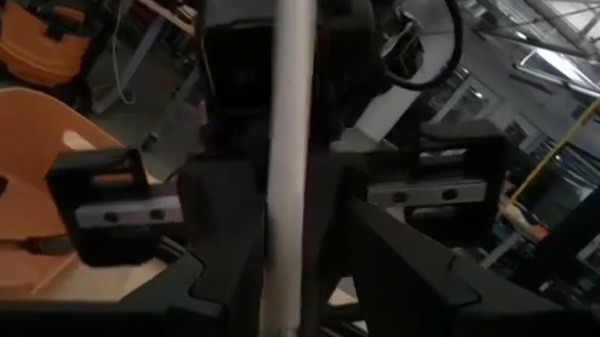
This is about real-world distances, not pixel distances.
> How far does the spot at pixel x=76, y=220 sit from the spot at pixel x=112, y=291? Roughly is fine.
352mm.
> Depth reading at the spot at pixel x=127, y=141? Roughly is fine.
2367mm.
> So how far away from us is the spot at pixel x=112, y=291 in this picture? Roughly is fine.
490mm.
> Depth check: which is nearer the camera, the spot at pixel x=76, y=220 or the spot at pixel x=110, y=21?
The spot at pixel x=76, y=220.
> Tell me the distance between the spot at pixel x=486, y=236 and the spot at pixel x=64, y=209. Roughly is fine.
180mm.
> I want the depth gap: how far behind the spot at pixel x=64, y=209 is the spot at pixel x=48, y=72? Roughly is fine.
1989mm.
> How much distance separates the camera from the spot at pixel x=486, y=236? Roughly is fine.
191mm.
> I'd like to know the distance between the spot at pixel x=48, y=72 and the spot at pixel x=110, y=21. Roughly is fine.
470mm.
